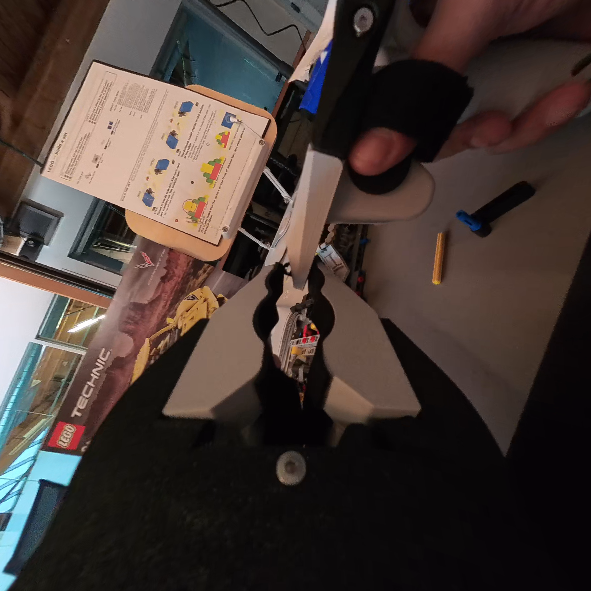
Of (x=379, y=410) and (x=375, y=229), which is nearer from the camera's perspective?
(x=379, y=410)

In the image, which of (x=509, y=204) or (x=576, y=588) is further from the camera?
(x=509, y=204)

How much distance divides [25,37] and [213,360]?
15.688ft

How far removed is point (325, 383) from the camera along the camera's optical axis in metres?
0.072

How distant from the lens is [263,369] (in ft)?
0.245

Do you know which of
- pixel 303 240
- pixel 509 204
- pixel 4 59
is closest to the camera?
pixel 303 240

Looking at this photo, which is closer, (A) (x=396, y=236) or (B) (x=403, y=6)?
(B) (x=403, y=6)

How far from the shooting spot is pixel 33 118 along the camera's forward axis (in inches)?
112.70

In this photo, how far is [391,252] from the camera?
222 millimetres

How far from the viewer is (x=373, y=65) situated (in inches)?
3.34

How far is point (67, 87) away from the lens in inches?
115.83

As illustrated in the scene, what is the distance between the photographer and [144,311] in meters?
0.448

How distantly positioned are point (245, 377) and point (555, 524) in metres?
0.102

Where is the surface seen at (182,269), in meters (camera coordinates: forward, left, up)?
(0.473, 0.216, 0.050)

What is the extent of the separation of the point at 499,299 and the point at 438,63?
0.110 meters

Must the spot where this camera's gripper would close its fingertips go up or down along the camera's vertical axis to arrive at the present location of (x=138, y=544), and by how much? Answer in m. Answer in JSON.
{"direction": "down", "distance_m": 0.055}

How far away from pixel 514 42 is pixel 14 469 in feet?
20.395

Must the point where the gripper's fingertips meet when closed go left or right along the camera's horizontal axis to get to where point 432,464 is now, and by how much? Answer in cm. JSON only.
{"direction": "right", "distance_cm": 3.0}

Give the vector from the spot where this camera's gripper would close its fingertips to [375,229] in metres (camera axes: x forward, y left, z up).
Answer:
(0.108, -0.084, 0.055)

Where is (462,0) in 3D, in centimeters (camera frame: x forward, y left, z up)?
(7.9, -5.3, 9.4)

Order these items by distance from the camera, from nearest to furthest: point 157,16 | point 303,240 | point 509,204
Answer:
point 303,240
point 509,204
point 157,16

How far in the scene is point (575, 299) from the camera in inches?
3.61

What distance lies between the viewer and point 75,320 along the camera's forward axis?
3.714 metres

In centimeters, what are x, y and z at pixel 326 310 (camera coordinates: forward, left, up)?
(10.1, -1.3, -0.6)

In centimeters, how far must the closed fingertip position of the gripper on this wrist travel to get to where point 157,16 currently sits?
506.1

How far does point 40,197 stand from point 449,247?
4.460 metres

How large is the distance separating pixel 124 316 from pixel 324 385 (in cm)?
48.0
